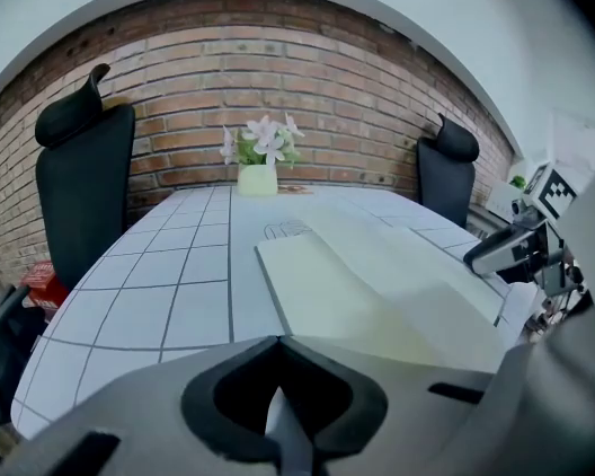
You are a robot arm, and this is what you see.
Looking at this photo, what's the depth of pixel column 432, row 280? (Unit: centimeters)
18.1 centimeters

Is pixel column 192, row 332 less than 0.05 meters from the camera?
no

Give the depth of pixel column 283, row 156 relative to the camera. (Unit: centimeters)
37.6 centimeters

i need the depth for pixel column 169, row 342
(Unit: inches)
3.4 inches

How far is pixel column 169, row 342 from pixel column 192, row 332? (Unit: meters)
0.018 meters

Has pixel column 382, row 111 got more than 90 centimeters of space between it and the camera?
no

